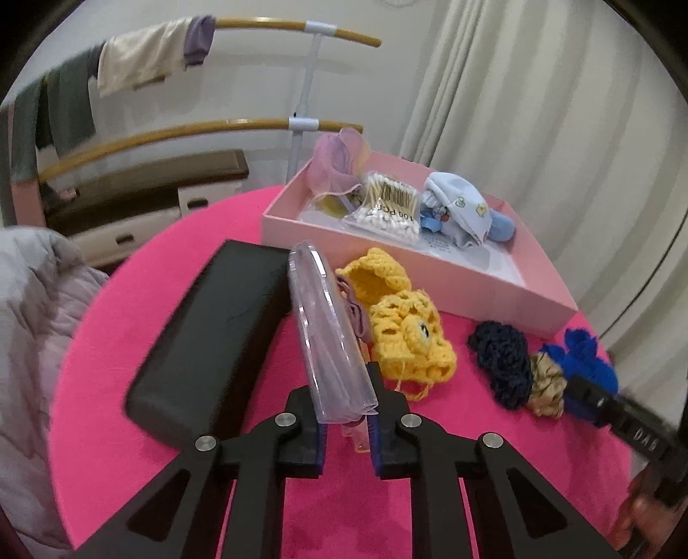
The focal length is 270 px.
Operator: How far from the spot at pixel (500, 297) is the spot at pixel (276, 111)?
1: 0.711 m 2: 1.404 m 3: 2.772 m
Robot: 2
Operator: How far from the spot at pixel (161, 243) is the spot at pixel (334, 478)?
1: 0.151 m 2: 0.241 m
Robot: 2
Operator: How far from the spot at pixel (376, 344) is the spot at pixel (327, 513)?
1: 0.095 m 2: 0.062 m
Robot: 1
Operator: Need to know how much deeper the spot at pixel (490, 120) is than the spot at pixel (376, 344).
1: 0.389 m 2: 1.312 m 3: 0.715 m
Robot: 3
